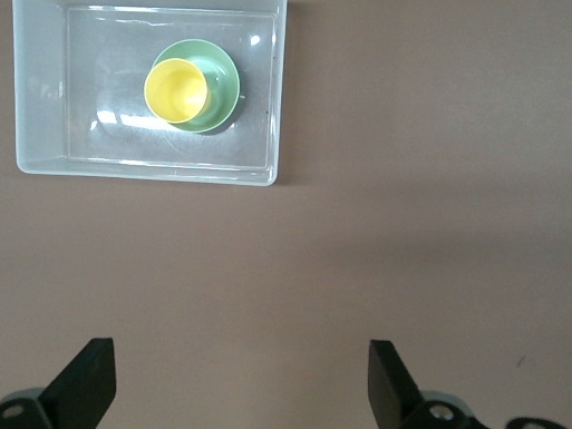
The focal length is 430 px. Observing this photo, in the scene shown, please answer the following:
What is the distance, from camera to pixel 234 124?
60.3 centimetres

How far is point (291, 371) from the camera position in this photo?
0.657 m

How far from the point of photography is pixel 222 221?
2.040 ft

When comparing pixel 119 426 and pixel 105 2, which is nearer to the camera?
pixel 105 2

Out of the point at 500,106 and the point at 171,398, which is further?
the point at 171,398

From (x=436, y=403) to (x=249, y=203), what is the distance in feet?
1.704

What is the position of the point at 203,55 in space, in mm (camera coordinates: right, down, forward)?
(-107, -206, 547)

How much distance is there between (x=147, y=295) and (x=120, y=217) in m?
0.122

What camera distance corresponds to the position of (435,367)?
0.658m

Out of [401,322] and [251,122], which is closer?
[251,122]

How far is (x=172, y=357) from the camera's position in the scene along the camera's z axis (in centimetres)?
65.3

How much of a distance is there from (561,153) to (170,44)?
1.856 ft

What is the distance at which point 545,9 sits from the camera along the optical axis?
0.582m

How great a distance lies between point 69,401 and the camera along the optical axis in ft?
0.384

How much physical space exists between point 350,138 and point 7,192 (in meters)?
0.503

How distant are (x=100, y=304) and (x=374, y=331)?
409 millimetres

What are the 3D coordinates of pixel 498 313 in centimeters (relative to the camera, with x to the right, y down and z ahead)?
(31.1, 14.5, 64.6)

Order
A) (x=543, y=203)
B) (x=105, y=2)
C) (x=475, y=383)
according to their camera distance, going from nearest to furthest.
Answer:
(x=105, y=2) → (x=543, y=203) → (x=475, y=383)

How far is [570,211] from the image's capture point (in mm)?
624

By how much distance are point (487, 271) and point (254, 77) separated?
434mm

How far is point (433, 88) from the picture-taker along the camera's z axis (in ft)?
1.957

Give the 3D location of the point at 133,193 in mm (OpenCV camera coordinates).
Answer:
(-221, -31, 614)

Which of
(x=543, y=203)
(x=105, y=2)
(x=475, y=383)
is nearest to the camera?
(x=105, y=2)
